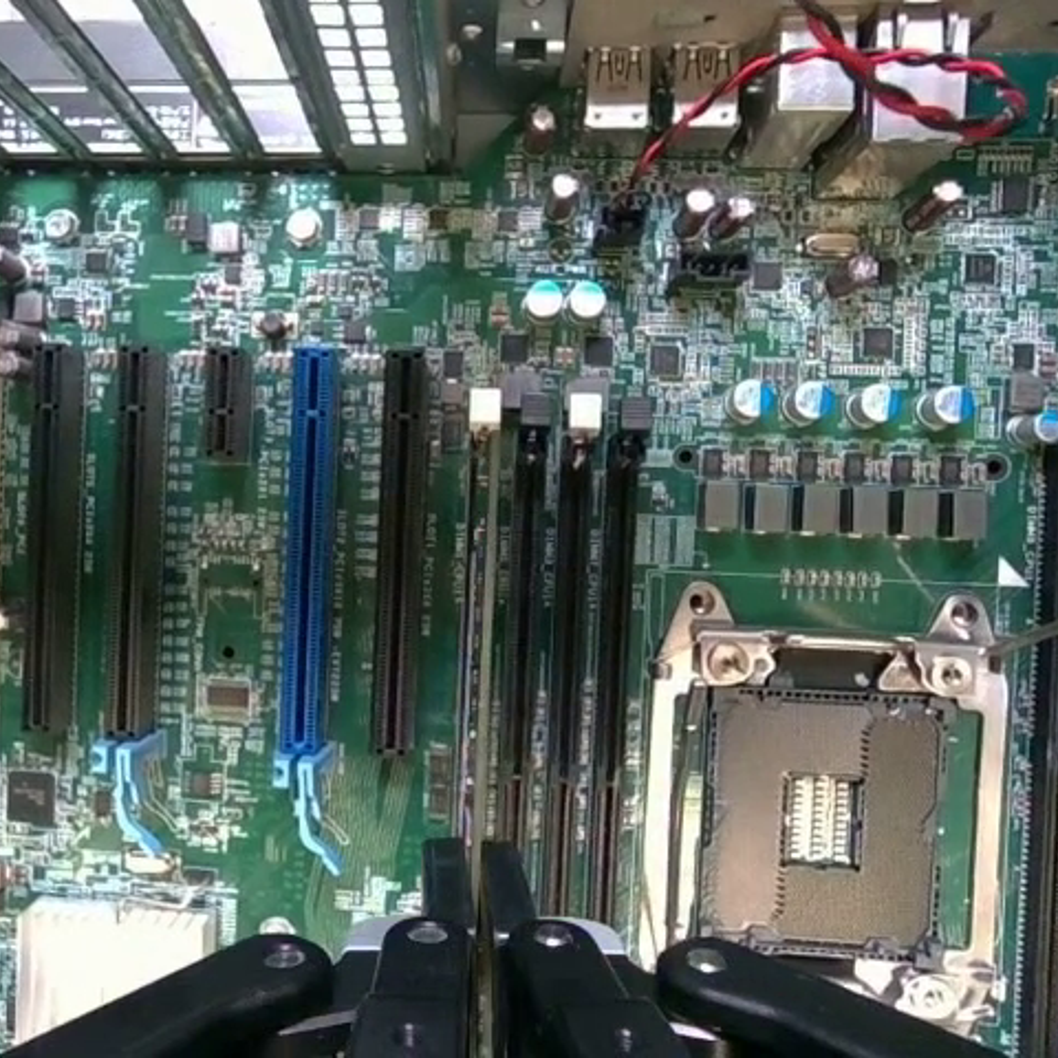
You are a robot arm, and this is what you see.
the empty processor socket real width - 0.05 m
depth to the motherboard - 0.20 m
sensor-to-empty processor socket distance - 0.19 m
